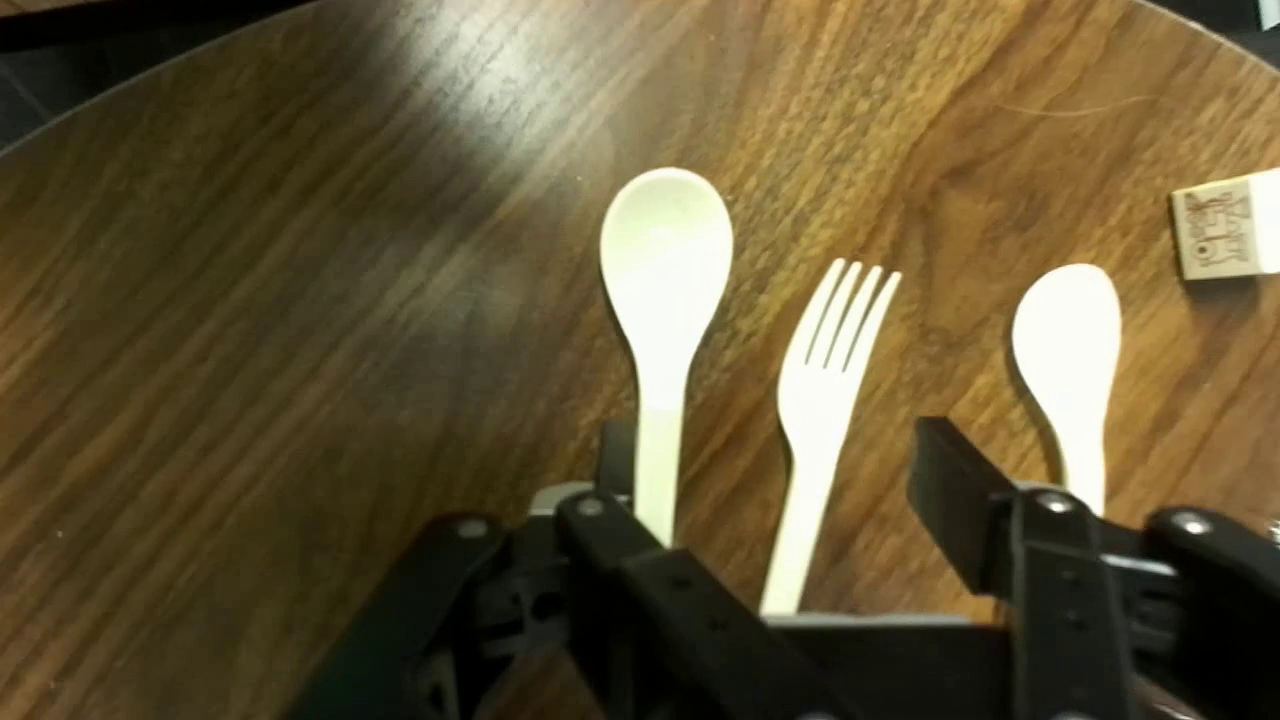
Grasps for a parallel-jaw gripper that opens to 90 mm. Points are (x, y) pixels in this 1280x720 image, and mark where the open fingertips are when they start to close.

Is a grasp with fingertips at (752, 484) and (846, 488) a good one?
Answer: Yes

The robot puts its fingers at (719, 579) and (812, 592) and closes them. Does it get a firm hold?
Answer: No

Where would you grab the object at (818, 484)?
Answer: [[726, 430], [866, 478]]

